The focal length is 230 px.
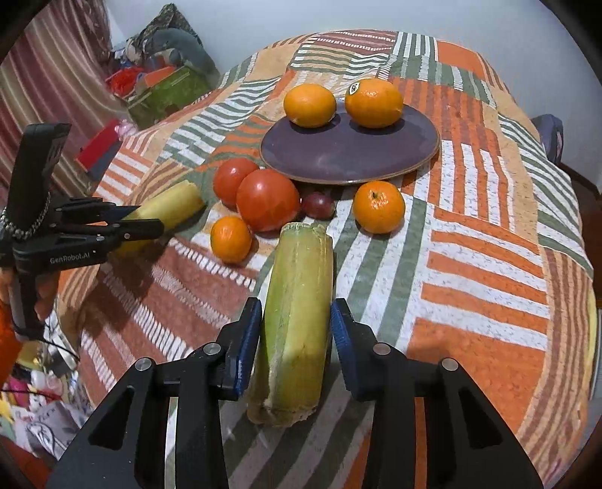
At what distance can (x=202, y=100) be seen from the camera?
1.446 ft

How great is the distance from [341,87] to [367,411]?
428mm

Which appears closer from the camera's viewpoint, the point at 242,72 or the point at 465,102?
the point at 465,102

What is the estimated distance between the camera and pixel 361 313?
127 mm

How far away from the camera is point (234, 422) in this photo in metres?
0.103

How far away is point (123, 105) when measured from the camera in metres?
1.059

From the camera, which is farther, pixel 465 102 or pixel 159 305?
pixel 465 102

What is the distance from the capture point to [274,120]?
0.294 metres

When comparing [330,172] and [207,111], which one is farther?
[207,111]

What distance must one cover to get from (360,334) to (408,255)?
3.17 inches

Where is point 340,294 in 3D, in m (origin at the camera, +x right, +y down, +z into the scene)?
(0.028, 0.027, 0.137)

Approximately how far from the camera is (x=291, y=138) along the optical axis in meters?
0.251

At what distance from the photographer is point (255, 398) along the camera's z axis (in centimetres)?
8.3

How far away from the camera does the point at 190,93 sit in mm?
1178

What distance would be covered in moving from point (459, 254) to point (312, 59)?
0.458 meters

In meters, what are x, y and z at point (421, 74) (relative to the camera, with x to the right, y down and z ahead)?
(0.220, -0.302, 0.271)

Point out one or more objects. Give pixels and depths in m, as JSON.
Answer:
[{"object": "green box", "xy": [169, 96], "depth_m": 1.054}, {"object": "round purple plate", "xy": [350, 150], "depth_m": 0.217}, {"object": "sticker", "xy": [354, 88], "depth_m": 0.200}]
